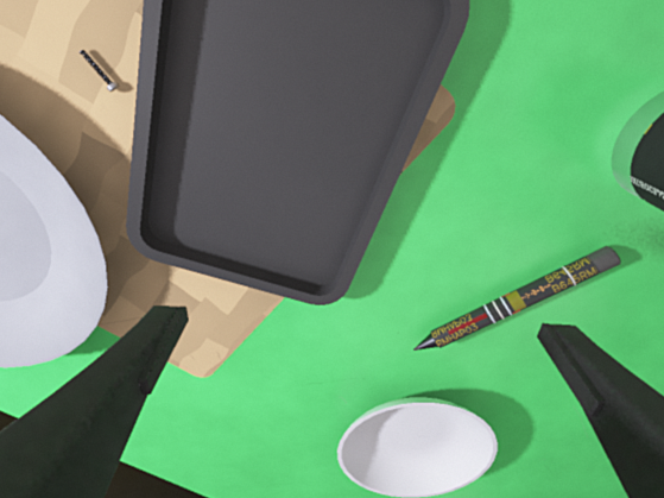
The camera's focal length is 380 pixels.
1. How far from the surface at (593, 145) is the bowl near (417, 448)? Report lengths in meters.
About 0.264 m apart.
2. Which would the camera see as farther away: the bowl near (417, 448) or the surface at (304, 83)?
I think the bowl near (417, 448).
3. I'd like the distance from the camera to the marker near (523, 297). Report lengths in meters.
That's 0.235 m.
